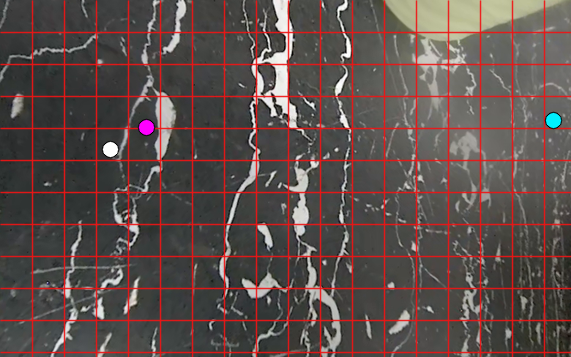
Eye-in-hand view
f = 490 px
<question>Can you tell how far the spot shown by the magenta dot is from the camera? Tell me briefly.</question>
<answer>The spot shown by the magenta dot sits about 7.7 inches away.</answer>
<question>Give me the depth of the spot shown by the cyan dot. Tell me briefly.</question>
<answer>13.0 inches.</answer>
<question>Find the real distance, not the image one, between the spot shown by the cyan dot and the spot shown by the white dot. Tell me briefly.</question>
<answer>approx 11.3 inches</answer>
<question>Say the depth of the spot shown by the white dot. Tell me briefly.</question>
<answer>Around 7.4 inches.</answer>
